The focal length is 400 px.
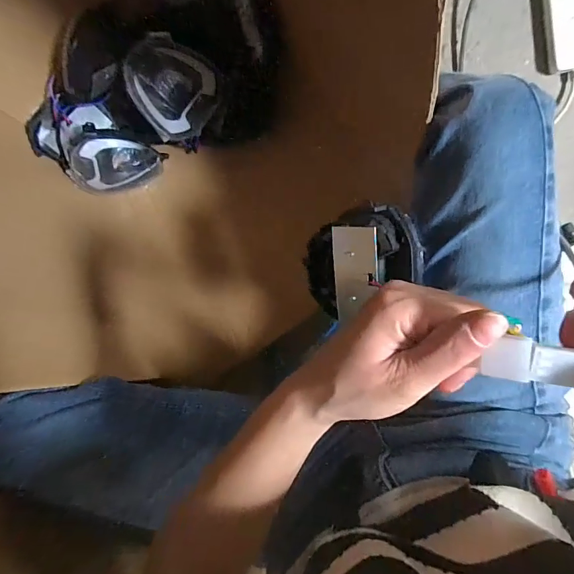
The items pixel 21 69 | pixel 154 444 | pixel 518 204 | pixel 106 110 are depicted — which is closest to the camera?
pixel 518 204

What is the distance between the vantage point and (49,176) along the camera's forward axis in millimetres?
882

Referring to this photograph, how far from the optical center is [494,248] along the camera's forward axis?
1.051 feet

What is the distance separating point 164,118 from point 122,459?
18.94 inches

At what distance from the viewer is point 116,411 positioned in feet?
1.447

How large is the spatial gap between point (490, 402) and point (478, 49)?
2.028 feet

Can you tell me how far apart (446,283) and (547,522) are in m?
0.185

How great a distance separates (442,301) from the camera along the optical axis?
0.175 meters

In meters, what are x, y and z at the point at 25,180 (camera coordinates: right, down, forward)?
(-0.527, -0.218, 0.829)

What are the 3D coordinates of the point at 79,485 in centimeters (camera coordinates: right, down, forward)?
(-20.0, 19.2, 40.4)

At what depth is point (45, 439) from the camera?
1.259 feet

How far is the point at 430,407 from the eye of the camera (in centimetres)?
37.4

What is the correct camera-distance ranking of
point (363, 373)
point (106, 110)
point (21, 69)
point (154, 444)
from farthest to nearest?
point (21, 69), point (106, 110), point (154, 444), point (363, 373)

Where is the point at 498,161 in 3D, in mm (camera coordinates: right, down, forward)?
(164, -97, 299)

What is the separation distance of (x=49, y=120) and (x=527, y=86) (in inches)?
26.74

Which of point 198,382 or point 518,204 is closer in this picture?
point 518,204

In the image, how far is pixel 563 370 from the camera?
0.505 feet

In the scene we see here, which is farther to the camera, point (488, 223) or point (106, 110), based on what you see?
point (106, 110)

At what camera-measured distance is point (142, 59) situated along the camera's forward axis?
1.870 ft

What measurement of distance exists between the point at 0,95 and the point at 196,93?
47.4 centimetres

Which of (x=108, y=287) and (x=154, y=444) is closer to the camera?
(x=154, y=444)

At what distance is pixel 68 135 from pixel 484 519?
2.407 ft

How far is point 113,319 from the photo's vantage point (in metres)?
0.537
